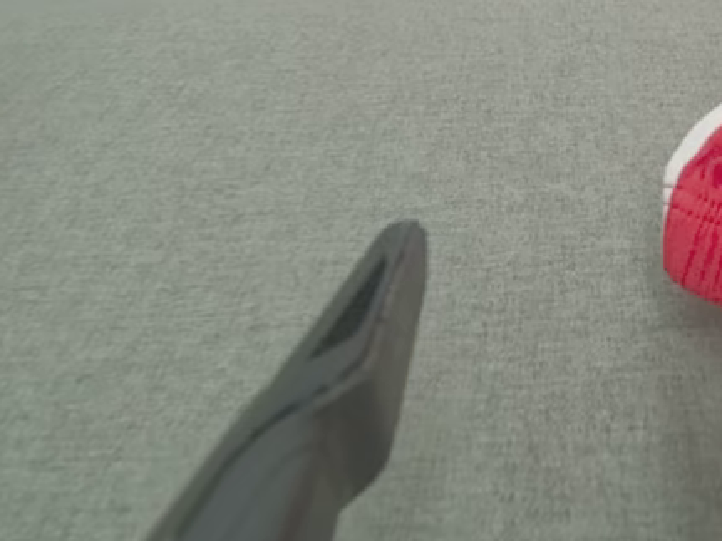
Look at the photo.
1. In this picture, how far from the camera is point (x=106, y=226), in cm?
22.2 cm
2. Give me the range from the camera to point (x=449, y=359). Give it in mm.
165 mm
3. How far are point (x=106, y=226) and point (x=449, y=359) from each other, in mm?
101 mm
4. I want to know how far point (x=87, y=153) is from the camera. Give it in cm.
25.1 cm
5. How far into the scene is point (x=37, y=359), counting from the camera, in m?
0.193 m
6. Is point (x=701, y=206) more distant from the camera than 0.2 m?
nope
